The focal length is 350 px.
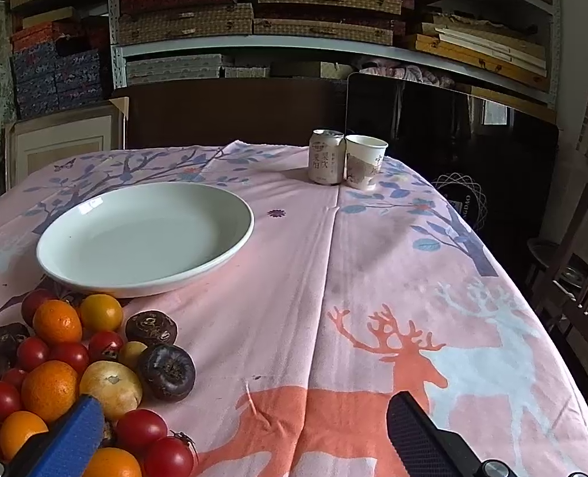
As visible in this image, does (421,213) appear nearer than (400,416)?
No

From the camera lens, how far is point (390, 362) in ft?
0.86

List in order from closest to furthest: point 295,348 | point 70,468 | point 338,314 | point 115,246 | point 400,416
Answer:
point 70,468 < point 400,416 < point 295,348 < point 338,314 < point 115,246

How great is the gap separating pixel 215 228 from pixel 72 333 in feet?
0.75

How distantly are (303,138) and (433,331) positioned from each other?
3.797ft

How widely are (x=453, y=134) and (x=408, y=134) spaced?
0.19m

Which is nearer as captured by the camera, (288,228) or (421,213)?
(288,228)

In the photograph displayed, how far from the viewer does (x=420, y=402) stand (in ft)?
0.75

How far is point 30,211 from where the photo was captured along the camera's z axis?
1.602 feet

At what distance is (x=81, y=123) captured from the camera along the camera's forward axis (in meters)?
1.24

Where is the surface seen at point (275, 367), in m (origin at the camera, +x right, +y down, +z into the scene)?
(-0.013, 0.096, 0.253)

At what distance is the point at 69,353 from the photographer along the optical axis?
21.6 centimetres

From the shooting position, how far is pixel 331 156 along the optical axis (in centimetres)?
59.9

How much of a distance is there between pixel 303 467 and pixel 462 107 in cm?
137.5

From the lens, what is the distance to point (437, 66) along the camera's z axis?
1.25 metres

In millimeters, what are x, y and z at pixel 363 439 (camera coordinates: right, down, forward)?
(49, 127, 198)

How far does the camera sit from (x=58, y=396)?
17.1cm

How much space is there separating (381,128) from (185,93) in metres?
0.76

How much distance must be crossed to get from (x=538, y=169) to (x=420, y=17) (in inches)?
31.34

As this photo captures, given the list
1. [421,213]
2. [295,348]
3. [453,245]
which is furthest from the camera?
[421,213]

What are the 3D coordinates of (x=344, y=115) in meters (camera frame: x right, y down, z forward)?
(0.201, -0.482, 1.311)

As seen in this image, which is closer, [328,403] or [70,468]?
[70,468]

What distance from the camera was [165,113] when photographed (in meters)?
1.30
